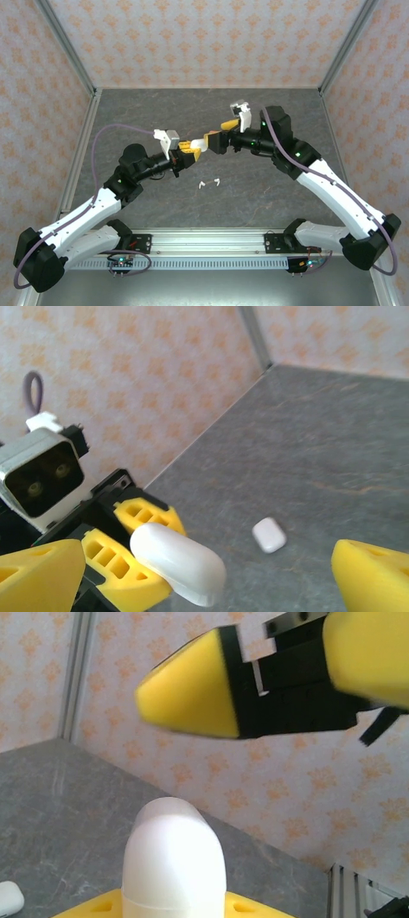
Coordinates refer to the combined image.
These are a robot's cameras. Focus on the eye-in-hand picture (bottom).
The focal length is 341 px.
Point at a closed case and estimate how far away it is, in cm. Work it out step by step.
Pixel: (173, 862)
Endpoints: (122, 892), (224, 895)
Size in the image = √((224 − 122)² + (895 − 892)²) = 102 px
Real size ≈ 2.0 cm
Depth = focal length × real size ÷ size in the image = 341 × 2.0 ÷ 102 = 6.7 cm
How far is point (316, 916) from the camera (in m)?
0.554
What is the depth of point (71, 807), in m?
0.625
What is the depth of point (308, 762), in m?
0.679
